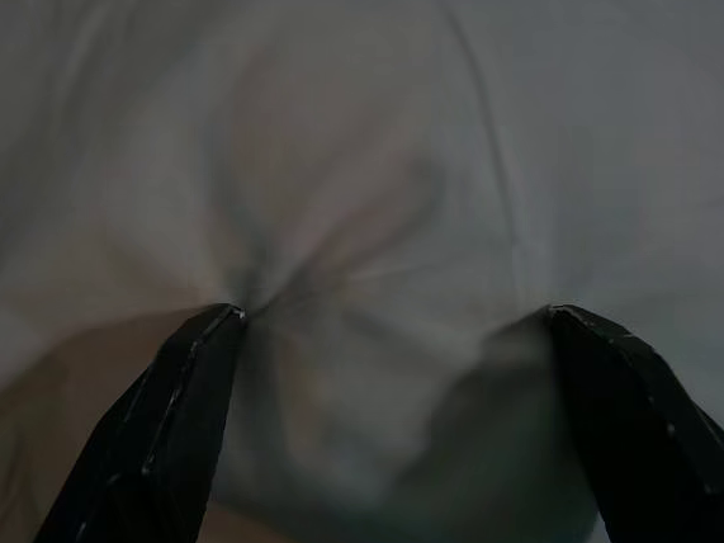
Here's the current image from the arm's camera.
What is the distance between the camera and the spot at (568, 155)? Roughly 0.120 m.
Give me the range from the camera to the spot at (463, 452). Roughly 0.098 m.
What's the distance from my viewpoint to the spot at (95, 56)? Roughly 0.136 m.
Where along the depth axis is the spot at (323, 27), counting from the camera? Roughly 0.124 m.
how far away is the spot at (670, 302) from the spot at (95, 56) Roughly 0.155 m.
